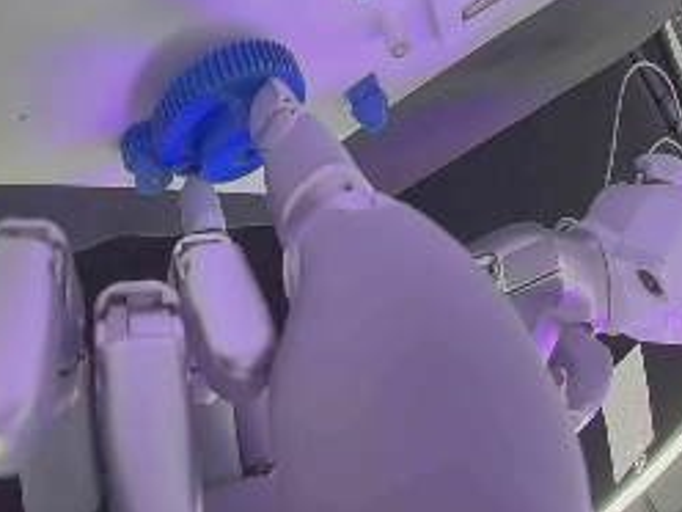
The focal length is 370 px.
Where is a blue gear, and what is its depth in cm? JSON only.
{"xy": [199, 122], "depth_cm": 12.9}
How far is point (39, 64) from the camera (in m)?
0.088
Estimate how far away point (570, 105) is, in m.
0.518
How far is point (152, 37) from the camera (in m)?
0.104
